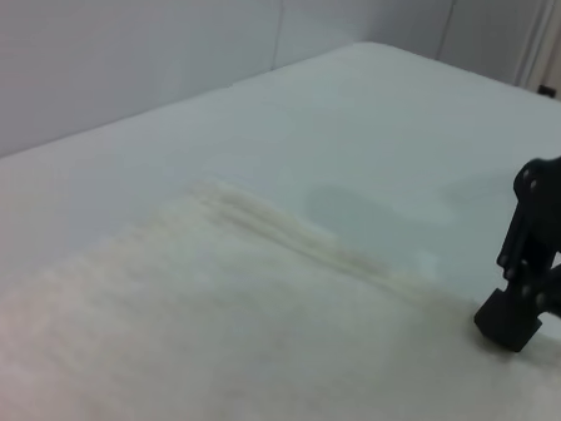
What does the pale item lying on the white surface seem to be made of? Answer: Soft fabric
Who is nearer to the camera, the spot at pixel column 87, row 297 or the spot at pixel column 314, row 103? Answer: The spot at pixel column 87, row 297.
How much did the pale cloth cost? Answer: I can't tell its price from the photo.
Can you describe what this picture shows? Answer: A pale, soft-looking cloth lies spread on a smooth white surface, with part of a black gripper reaching in at the right edge.
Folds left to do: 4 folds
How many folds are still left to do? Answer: 4 folds
